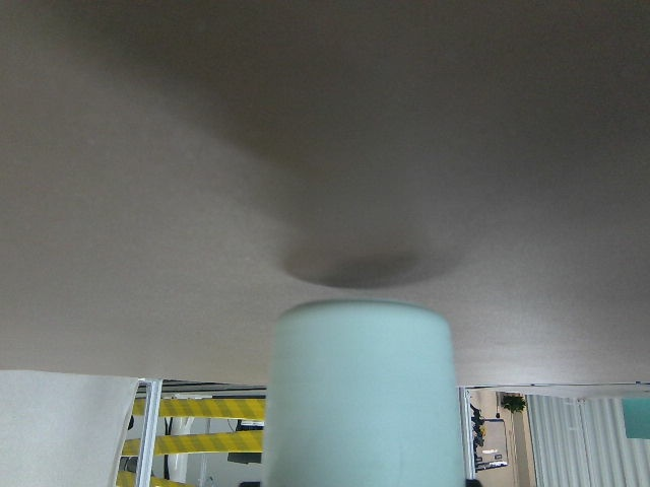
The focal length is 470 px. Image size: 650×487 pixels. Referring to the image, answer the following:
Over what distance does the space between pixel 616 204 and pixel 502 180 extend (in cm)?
3.0

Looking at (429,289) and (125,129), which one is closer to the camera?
(125,129)

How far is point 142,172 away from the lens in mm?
92

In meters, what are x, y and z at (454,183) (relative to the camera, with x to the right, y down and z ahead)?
(0.025, -0.013, 0.093)

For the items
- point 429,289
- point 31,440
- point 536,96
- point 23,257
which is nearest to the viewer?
point 536,96

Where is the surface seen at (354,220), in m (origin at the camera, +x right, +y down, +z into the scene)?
(0.007, -0.006, 0.112)

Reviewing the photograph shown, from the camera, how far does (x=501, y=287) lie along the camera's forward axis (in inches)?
6.70

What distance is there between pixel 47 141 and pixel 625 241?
135 millimetres

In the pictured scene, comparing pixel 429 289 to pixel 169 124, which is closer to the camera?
pixel 169 124

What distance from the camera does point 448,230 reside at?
11.8 cm

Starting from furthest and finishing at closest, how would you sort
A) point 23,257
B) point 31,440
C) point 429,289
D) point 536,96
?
point 31,440
point 429,289
point 23,257
point 536,96

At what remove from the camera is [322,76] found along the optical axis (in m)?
0.064

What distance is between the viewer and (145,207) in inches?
4.23

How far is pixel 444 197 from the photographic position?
10.0 cm

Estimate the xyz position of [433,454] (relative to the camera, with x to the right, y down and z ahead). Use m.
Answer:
(0.019, 0.036, 0.083)

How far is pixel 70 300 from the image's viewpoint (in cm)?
20.3

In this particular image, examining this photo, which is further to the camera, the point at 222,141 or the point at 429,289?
the point at 429,289

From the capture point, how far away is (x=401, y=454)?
80mm

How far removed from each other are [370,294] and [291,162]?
0.107 m

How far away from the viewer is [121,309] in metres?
0.221

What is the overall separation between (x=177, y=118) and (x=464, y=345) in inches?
11.26

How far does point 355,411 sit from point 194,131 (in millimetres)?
54

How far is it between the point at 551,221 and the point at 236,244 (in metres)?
0.081
